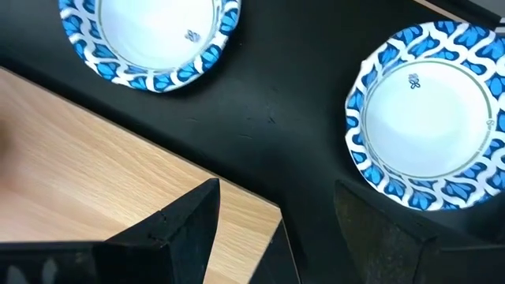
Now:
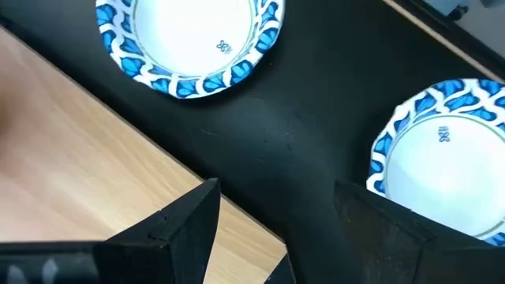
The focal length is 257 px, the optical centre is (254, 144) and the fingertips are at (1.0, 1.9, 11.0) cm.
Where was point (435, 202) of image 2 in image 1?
[415, 145]
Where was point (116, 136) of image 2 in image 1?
[107, 139]
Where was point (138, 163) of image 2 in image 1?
[132, 159]
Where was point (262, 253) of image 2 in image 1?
[260, 219]
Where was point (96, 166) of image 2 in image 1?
[94, 168]
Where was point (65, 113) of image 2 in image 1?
[55, 126]
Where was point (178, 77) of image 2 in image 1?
[153, 73]
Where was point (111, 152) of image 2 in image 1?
[105, 153]
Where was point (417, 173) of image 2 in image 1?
[394, 122]
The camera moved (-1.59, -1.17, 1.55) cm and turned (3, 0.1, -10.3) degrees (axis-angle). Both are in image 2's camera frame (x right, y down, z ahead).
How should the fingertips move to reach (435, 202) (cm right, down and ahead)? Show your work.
Same point in image 1: (415, 145)
Lens distortion: small
Corrected for the turn = (415, 145) rotated by (-3, -0.1, 10.3) degrees = (411, 187)
Parallax in x = 411 - 435 = -24 px
Pixels from centre = 411 - 254 = 157 px
Depth = (focal length × move right - pixels from centre × move ahead) / parallax = (257 × (-1.59) - 157 × 1.55) / (-24) = (-408.63 - 243.35) / (-24) = -651.98 / (-24) = 27.2 cm
Right of the camera ≈ 19.5 cm
Down from the camera ≈ 6.2 cm
Offset = (right, down, depth) - fingertips = (19.5, 6.2, 27.2) - (1.0, 1.9, 11.0) = (18.5, 4.3, 16.2) cm
Between the fingers? no
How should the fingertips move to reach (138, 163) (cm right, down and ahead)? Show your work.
Same point in image 1: (132, 159)
Lens distortion: small
Corrected for the turn = (132, 159) rotated by (-3, -0.1, 10.3) degrees = (129, 150)
Parallax in y = 150 - 163 = -13 px
Pixels from centre = 150 - 144 = 6 px
Depth = (focal length × move down - pixels from centre × move ahead) / parallax = (257 × (-1.17) - 6 × 1.55) / (-13) = (-300.69 - 9.3) / (-13) = -309.99 / (-13) = 23.8 cm
Right of the camera ≈ -10.9 cm
Down from the camera ≈ 1.8 cm
Offset = (right, down, depth) - fingertips = (-10.9, 1.8, 23.8) - (1.0, 1.9, 11.0) = (-11.9, -0.1, 12.8) cm
Between the fingers? no
